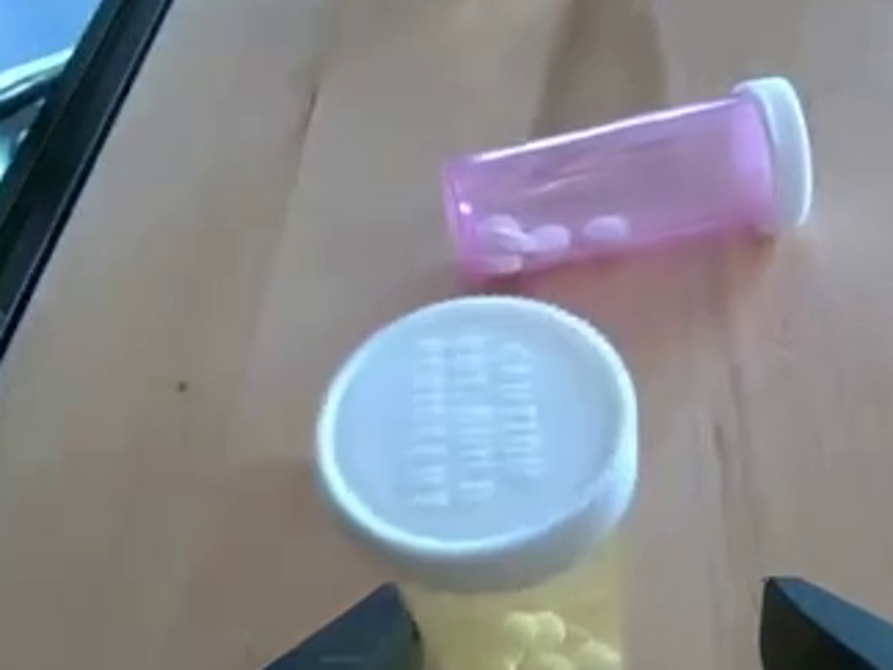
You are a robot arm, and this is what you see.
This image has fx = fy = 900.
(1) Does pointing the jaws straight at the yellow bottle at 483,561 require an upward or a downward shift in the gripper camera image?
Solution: up
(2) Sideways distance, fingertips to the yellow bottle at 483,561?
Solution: 0.013 meters left
